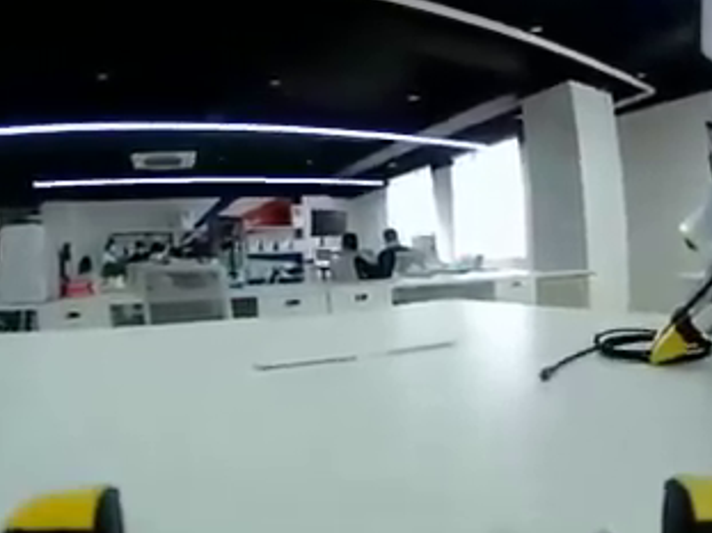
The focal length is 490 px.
What's the camera depth reading for the spot at pixel (x=193, y=374) (m)? -> 0.57 meters
What is the distance between the camera and the spot at pixel (x=200, y=172) (m)? -> 5.85 meters
The spot at pixel (x=323, y=85) or the spot at pixel (x=296, y=165), which one's closer? -> The spot at pixel (x=323, y=85)
From where this photo was taken, how far away is the spot at pixel (x=90, y=456) (m)? -> 0.29 meters
How far away from the viewer does the spot at pixel (x=584, y=67) sit (m)? -> 4.14 meters
How far is the spot at pixel (x=653, y=211) from where the picture was taken (m)? -> 4.69 meters
